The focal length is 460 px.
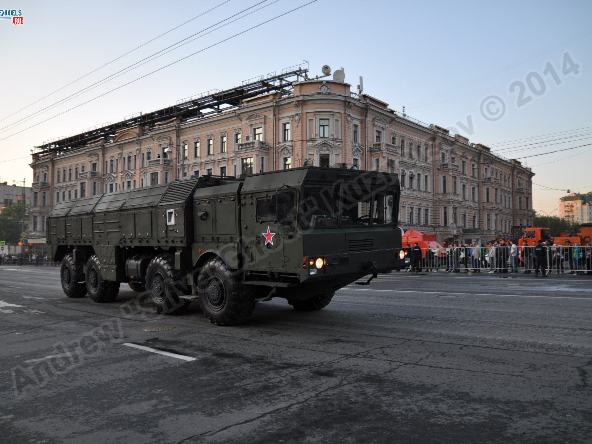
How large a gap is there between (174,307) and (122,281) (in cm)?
294

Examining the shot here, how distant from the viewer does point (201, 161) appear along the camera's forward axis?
52934 millimetres

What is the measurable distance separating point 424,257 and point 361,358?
2277 centimetres

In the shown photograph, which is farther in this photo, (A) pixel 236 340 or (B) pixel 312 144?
(B) pixel 312 144

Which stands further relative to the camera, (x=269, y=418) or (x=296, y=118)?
(x=296, y=118)

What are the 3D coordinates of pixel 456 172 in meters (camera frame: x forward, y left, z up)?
(60.57, -21.34, 6.52)

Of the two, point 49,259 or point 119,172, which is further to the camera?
point 119,172

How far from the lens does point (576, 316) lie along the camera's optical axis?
8.74m

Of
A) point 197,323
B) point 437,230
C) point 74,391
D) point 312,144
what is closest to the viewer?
point 74,391

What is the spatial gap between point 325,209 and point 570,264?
734 inches

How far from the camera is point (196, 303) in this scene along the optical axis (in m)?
12.4

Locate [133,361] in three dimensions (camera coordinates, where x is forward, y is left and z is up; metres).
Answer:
(6.47, 2.30, -1.97)

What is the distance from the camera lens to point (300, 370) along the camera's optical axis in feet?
18.8

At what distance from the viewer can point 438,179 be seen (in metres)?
58.7

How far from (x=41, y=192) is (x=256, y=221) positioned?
79239 millimetres

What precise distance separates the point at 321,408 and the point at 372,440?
2.68 ft

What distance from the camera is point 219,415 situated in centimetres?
435

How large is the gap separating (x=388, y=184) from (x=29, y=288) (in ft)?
52.7

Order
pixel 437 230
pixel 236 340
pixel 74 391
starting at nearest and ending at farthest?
1. pixel 74 391
2. pixel 236 340
3. pixel 437 230

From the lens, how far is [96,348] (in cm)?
731

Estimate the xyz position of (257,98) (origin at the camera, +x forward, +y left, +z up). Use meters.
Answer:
(48.35, 4.07, 13.10)

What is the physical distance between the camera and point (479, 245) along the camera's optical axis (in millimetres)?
26738

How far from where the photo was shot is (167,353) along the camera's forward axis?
6.81 metres
